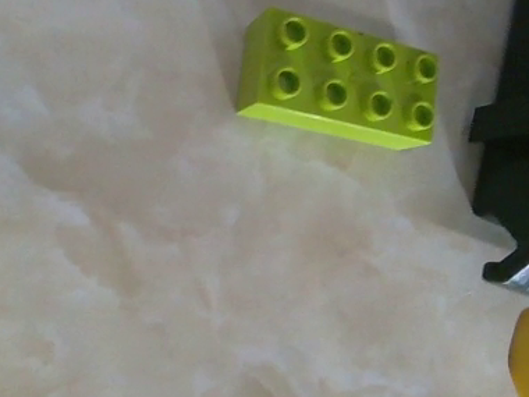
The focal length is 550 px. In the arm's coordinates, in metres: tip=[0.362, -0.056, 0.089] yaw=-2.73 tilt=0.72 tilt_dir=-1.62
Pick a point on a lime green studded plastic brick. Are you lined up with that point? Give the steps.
Lime green studded plastic brick: pixel (315, 75)
Spot straight below the gripper: (144, 288)
Offset right in the picture ≈ 0.046 m
Offset up in the picture ≈ 0.065 m
Picture right, in the arm's axes = (cos(yaw), sin(yaw)) = (cos(-2.73), sin(-2.73)) = (-0.916, -0.400)
Picture up, in the arm's axes = (-sin(yaw), cos(yaw)) = (0.400, -0.916)
Move = offset right × picture right + offset up × picture up = 0.046 × (-0.916, -0.400) + 0.065 × (0.400, -0.916) = (-0.016, -0.078) m
Goal = tip + move = (0.362, -0.056) + (-0.016, -0.078) = (0.346, -0.134) m
Length of the move = √((-0.016)² + (-0.078)²) = 0.080 m
Lined up (within 0.02 m)? 0.080 ≥ 0.02, so no
